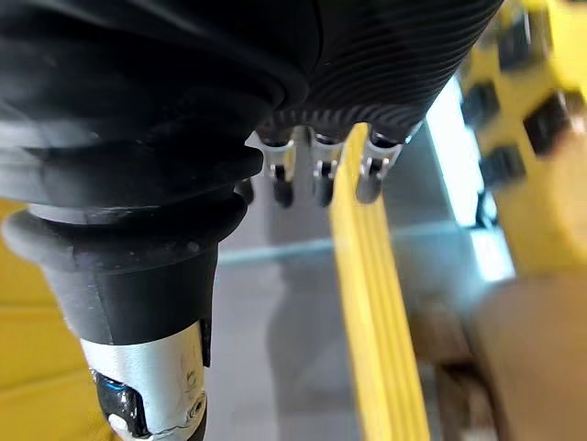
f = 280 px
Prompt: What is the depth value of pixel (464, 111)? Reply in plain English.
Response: From the lens, pixel (464, 111) is about 82.4 cm away.

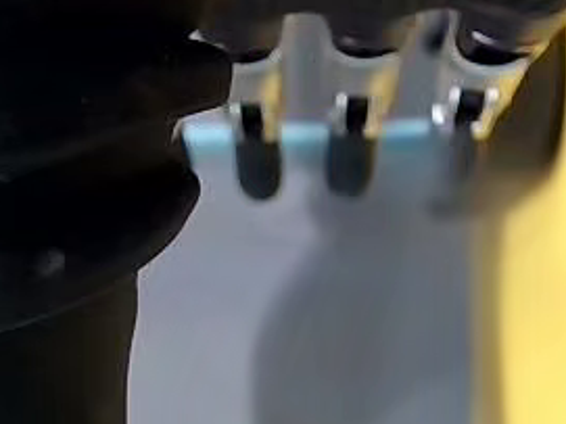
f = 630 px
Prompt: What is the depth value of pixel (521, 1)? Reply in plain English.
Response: From the lens, pixel (521, 1) is about 10.5 cm away.

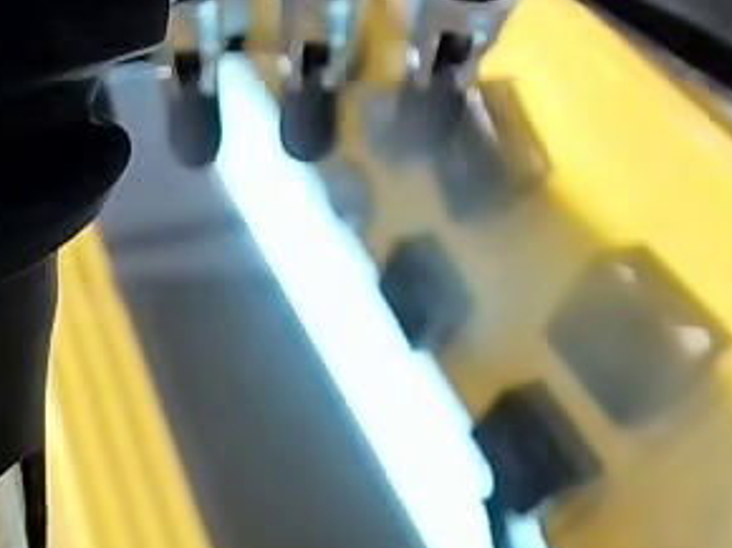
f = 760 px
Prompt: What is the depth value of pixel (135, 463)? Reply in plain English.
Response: From the lens, pixel (135, 463) is about 35.5 cm away.

